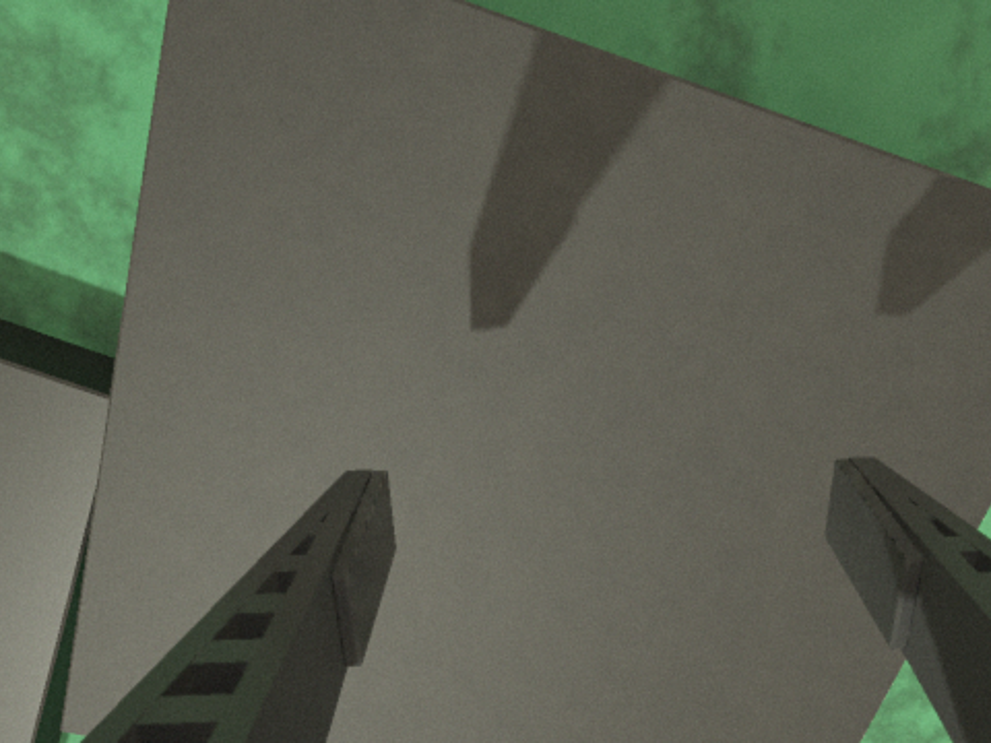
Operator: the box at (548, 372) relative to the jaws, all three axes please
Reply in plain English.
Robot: Go 1.0 cm left, 0.9 cm up and 3.6 cm forward.
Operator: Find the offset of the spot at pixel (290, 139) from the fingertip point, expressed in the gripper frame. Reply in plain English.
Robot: You'd move 5.6 cm left, 5.4 cm up and 3.8 cm forward.
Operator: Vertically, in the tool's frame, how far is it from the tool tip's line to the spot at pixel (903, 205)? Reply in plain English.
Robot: Looks like 4.1 cm up.
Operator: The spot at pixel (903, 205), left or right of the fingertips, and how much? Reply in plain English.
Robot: Close to 5.8 cm right.
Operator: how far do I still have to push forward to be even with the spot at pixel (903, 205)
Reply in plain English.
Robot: Approximately 3.9 cm.
